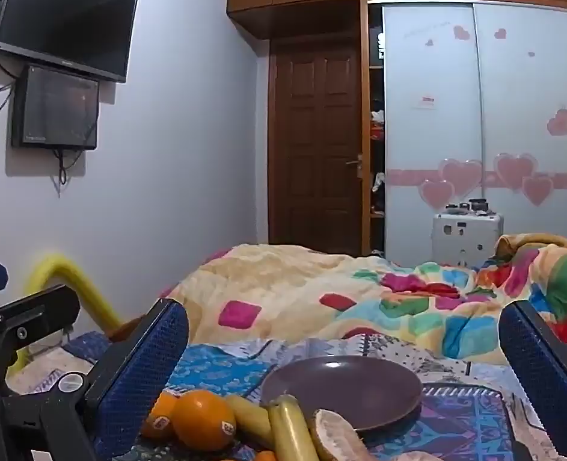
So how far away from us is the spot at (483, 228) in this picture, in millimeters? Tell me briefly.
The camera sees the spot at (483, 228) at a depth of 1687 mm.
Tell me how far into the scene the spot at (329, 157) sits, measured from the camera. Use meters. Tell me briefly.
The distance between the lens and the spot at (329, 157) is 2.916 m.
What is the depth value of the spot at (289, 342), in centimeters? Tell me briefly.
The spot at (289, 342) is at a depth of 73.7 cm.
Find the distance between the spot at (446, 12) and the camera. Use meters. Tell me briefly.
Seen from the camera, the spot at (446, 12) lies at a depth of 1.923 m.
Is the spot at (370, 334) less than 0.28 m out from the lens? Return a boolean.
false
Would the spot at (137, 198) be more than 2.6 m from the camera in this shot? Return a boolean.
false
